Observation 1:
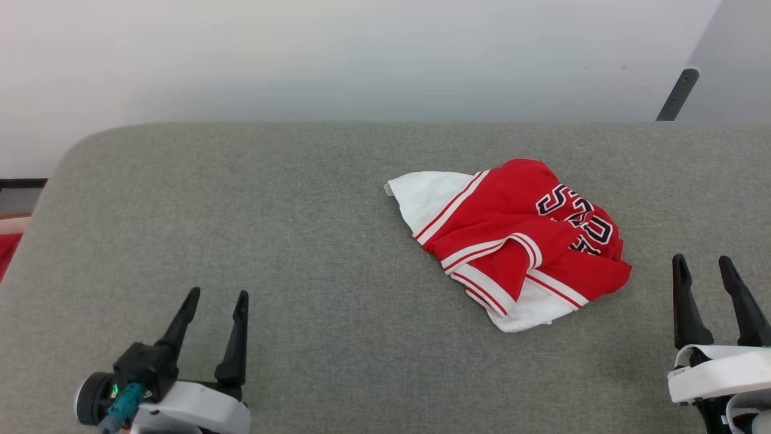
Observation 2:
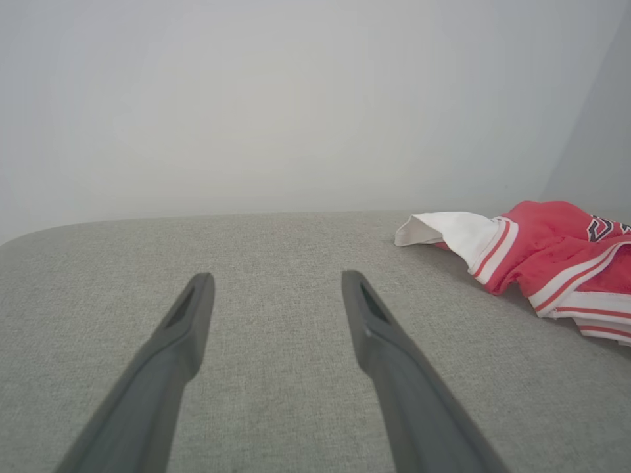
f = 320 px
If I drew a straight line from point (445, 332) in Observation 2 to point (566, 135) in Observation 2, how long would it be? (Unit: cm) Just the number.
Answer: 65.8
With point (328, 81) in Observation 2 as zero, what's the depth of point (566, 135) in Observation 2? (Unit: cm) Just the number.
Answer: 17.9
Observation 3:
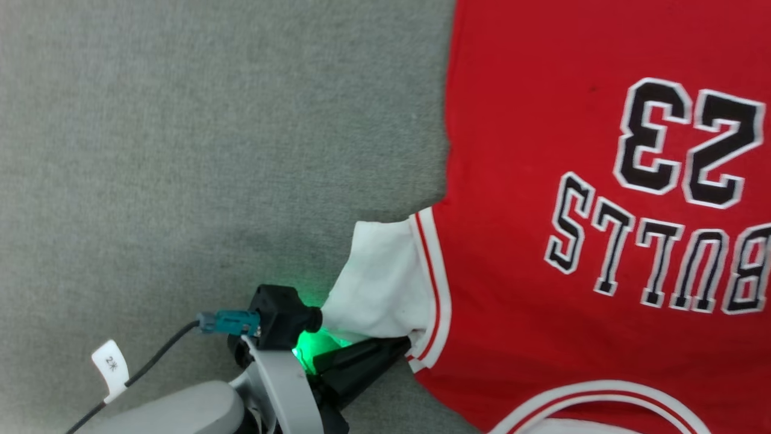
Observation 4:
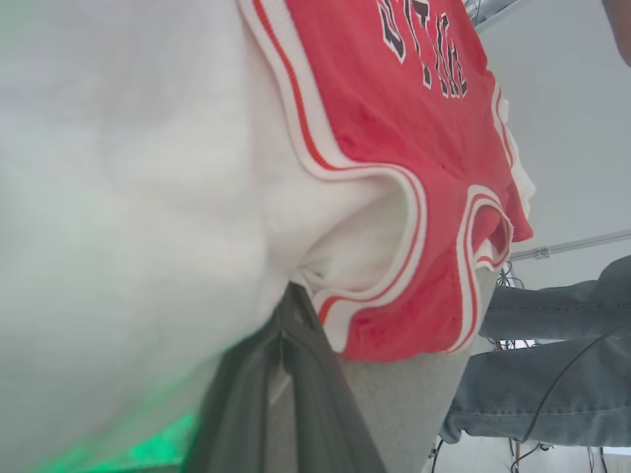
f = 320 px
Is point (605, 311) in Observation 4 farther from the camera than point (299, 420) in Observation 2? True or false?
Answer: true
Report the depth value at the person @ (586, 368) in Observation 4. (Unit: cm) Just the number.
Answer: 59.0
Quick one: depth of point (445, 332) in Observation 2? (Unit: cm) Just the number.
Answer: 25.7
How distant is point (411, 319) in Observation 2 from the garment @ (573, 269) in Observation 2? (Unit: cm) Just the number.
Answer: 13.4
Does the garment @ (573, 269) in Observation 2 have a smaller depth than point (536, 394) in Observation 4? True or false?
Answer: true
